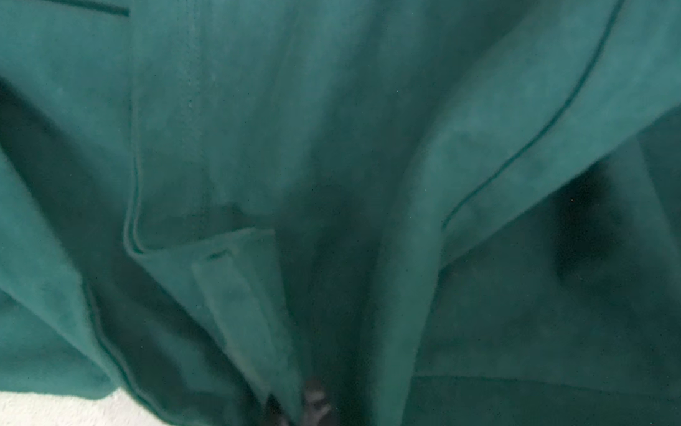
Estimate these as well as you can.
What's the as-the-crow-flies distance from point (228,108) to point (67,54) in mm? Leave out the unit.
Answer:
59
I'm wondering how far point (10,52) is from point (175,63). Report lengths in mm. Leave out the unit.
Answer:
58
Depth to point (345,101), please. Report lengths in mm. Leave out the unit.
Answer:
130
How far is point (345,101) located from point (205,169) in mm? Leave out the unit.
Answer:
49
